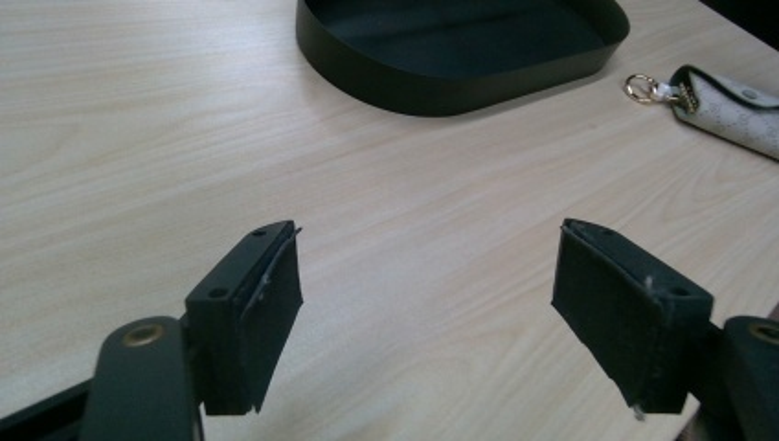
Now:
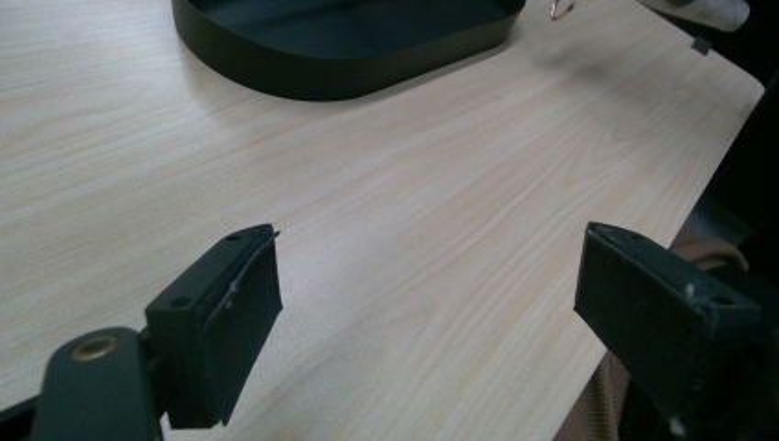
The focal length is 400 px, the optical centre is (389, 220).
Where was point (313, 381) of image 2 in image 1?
[403, 382]
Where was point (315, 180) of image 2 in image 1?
[412, 191]
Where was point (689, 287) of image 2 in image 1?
on the gripper
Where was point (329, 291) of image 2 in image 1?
[422, 298]
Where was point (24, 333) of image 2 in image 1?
[163, 298]
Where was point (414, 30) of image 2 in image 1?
[511, 53]
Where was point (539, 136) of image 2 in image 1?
[635, 169]
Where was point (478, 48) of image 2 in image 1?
[575, 75]
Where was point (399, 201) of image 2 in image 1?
[491, 219]
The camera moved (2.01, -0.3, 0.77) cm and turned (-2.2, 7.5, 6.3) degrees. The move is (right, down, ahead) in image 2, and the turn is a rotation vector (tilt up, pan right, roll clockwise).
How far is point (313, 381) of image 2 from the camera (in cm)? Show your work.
Same point in image 1: (403, 382)
Lens distortion: small
Without the rotation = (403, 382) rotated by (2.2, -7.5, -6.3) degrees = (367, 365)
Shift in x = 367 − 313 = 54 px
Pixels from centre = 367 − 389 = -22 px
Depth = (focal length × move right − pixels from centre × move ahead) / shift = (400 × 2.01 − (-22) × 0.77) / 54 = (804 − (-16.94)) / 54 = 820.94 / 54 = 15.2 cm
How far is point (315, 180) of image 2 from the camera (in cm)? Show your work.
Same point in image 1: (412, 191)
Lens distortion: small
Without the rotation = (412, 191) rotated by (2.2, -7.5, -6.3) degrees = (355, 176)
Shift in x = 355 − 315 = 40 px
Pixels from centre = 355 − 389 = -34 px
Depth = (focal length × move right − pixels from centre × move ahead) / shift = (400 × 2.01 − (-34) × 0.77) / 40 = (804 − (-26.18)) / 40 = 830.18 / 40 = 20.8 cm
